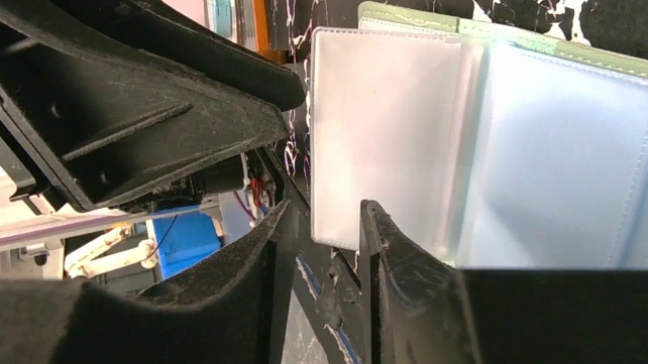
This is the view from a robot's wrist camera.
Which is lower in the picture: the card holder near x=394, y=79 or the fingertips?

the fingertips

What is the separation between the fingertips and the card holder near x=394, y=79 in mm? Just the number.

56

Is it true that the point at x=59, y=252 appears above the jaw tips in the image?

no

